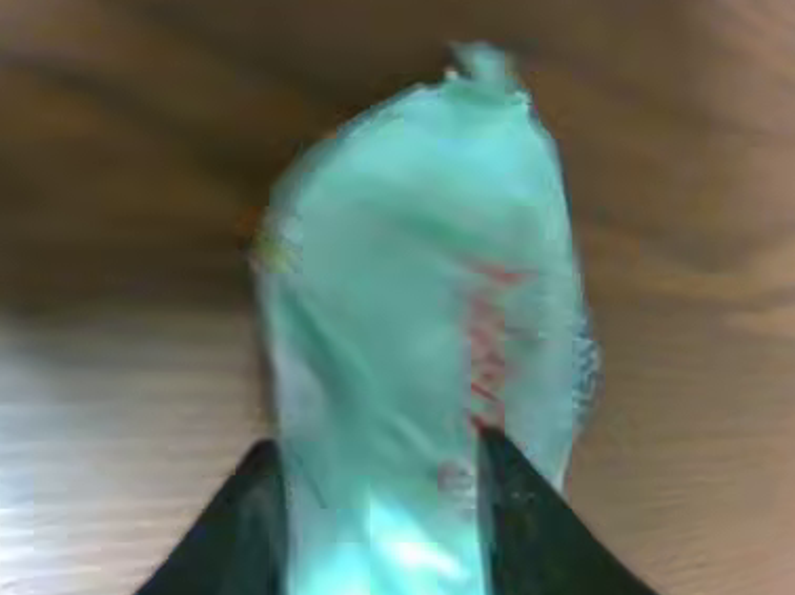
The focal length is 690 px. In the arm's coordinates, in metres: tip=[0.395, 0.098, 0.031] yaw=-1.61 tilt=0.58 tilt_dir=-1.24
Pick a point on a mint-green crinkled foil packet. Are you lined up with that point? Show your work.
Mint-green crinkled foil packet: at (413, 291)
Where the gripper would land: (277, 411)
Error right in the image ≈ 0.025 m
Error up in the image ≈ 0.019 m
Image right, in the arm's axes = (cos(yaw), sin(yaw)) = (cos(-1.61), sin(-1.61)) = (-0.039, -0.999)
Image up, in the arm's axes = (-sin(yaw), cos(yaw)) = (0.999, -0.039)
Move = error right × image right + error up × image up = 0.025 × (-0.039, -0.999) + 0.019 × (0.999, -0.039) = (0.018, -0.026) m
Goal = tip + move = (0.395, 0.098) + (0.018, -0.026) = (0.413, 0.072) m
Distance to move = √(0.018² + (-0.026)²) = 0.032 m
Lined up (within 0.02 m)? 0.032 ≥ 0.02, so no
